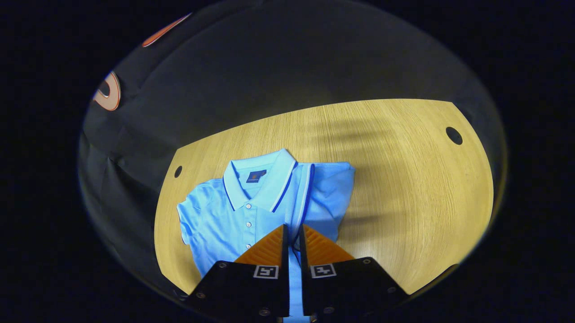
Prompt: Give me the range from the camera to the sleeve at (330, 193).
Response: It's about 20.1 centimetres away.

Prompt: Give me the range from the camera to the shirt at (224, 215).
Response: It's about 24.5 centimetres away.

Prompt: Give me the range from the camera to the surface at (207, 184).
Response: It's about 29.7 centimetres away.

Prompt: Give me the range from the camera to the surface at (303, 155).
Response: It's about 26.5 centimetres away.

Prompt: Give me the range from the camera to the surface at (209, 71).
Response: It's about 17.7 centimetres away.

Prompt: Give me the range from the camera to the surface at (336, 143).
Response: It's about 25.1 centimetres away.

